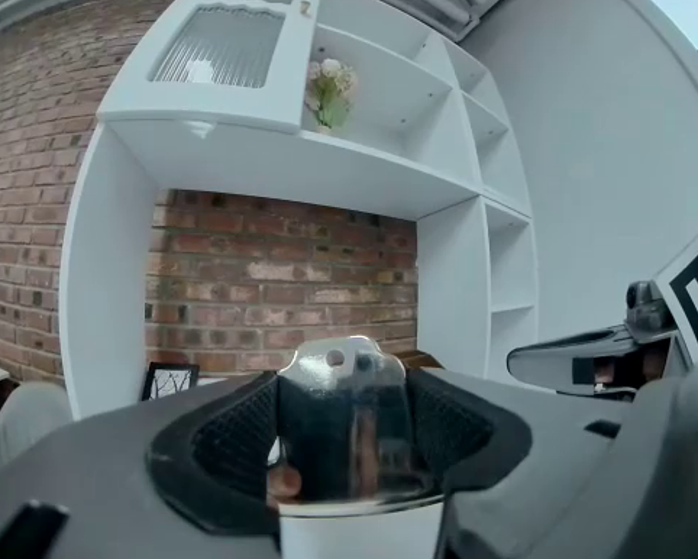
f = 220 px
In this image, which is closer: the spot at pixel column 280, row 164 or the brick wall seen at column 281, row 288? The spot at pixel column 280, row 164
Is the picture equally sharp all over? No, the parts near the bottom edge look a bit soft, while the shelves and bricks are clearer.
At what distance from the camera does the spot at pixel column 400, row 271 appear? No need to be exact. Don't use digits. Seventy-one centimetres
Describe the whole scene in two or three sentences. A wide-angle view looks past a dark gripper that is holding a shiny metal object in its jaws. Behind it is a white shelving unit with open compartments and a cabinet door with a ribbed glass panel, set against a red brick wall. A small bunch of pale flowers sits on one of the shelves, and a plain pale wall is on the right.
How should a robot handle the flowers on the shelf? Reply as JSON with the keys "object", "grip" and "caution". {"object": "flowers on the shelf", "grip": "hold gently from low down, below the blooms", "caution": "avoid squeezing the petals or bumping the shelf and the cabinet beside them"}
